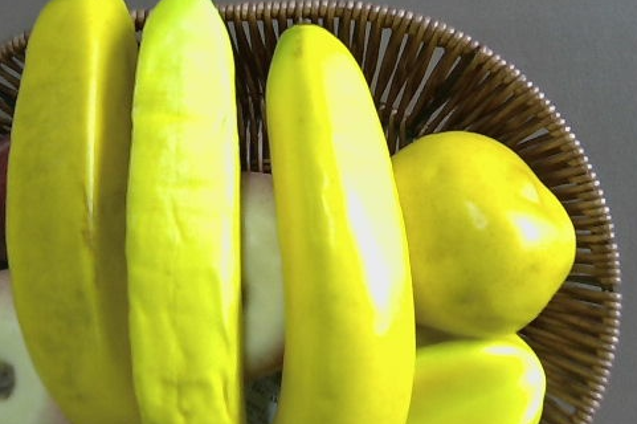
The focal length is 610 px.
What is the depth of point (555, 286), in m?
0.211
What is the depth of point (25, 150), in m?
0.208
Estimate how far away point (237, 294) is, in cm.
19.4
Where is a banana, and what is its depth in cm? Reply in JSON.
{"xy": [69, 157], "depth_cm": 20.1}
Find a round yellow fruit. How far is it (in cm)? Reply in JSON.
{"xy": [489, 233], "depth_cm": 20.2}
